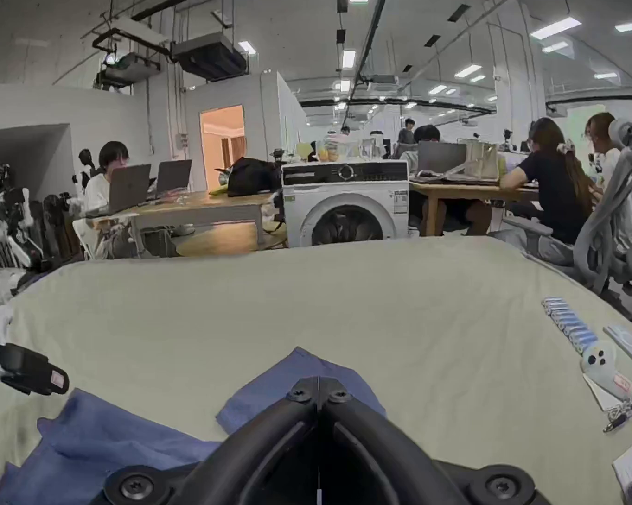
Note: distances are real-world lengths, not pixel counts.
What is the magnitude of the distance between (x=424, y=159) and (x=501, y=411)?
145.1 centimetres

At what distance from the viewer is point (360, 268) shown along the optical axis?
0.699 m

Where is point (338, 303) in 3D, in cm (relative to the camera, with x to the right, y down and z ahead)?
(4.6, 10.4, 53.4)

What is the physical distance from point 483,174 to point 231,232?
5.200ft

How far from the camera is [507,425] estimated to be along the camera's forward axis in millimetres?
214

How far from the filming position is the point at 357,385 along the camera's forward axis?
0.306m

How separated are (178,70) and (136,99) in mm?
1190

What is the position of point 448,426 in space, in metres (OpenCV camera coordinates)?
(0.154, 0.200, 0.237)

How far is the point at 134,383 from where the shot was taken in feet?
1.031

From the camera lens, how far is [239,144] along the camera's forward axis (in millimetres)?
5802

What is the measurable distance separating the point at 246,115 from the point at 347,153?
5151 millimetres

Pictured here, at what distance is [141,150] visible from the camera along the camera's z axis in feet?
15.530

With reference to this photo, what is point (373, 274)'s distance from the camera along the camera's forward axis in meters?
0.652

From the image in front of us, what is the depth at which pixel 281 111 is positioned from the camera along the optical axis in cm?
557.4

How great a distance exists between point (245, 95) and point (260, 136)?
1.066 metres

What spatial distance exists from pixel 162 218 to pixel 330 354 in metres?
1.074

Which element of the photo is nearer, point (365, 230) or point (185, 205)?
point (185, 205)

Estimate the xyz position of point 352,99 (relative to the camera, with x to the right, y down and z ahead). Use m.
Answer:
(1.017, -4.317, 6.597)

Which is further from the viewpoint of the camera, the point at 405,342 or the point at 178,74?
the point at 178,74

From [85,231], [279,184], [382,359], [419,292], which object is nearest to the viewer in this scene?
[382,359]

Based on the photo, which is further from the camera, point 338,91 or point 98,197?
point 338,91

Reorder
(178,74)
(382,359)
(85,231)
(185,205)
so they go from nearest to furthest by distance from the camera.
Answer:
(382,359), (185,205), (85,231), (178,74)

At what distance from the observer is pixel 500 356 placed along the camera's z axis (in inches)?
12.75
